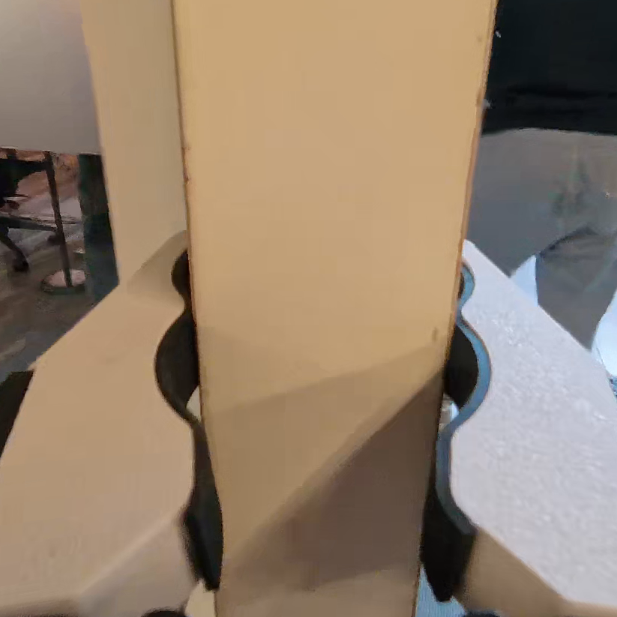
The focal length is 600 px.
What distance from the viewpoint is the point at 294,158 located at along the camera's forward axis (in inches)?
3.43

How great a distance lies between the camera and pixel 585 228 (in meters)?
1.15

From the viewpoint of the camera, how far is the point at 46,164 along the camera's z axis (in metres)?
3.13

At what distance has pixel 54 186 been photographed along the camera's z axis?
3.01 meters

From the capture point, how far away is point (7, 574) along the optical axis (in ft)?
0.22

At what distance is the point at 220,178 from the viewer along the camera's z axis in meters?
0.09
